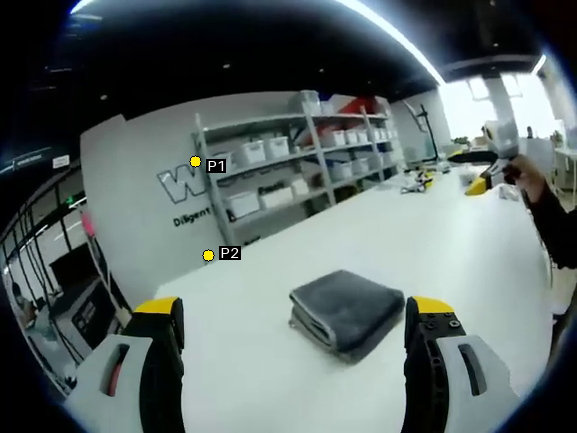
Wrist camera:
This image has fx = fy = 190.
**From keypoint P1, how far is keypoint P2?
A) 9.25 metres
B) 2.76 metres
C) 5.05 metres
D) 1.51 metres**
D

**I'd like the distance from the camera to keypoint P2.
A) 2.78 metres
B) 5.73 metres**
A

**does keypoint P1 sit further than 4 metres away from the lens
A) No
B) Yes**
A

